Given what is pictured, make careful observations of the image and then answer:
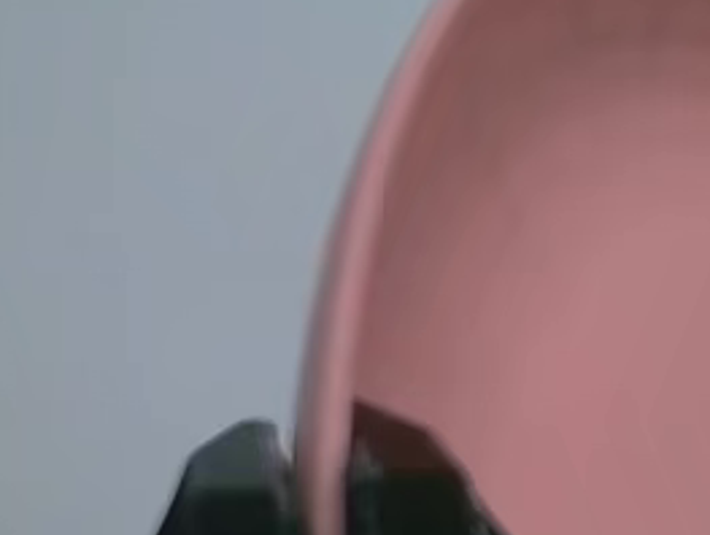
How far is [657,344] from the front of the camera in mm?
143

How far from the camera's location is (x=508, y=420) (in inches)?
4.90

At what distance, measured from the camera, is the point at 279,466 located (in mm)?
76

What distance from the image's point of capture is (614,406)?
13.5 cm

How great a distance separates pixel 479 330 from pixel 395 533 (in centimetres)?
5.7

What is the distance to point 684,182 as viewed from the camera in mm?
153

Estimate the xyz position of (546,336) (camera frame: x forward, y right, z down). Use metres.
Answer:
(0.132, 0.023, 0.009)

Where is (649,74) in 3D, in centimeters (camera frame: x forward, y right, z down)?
(14.7, 3.7, -2.4)

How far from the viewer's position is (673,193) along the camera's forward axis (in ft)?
0.50

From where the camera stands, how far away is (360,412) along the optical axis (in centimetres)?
8.2

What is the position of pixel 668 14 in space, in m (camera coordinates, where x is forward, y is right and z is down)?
(0.145, 0.039, -0.031)

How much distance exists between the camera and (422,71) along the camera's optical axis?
94 millimetres

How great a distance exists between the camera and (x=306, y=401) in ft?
0.27
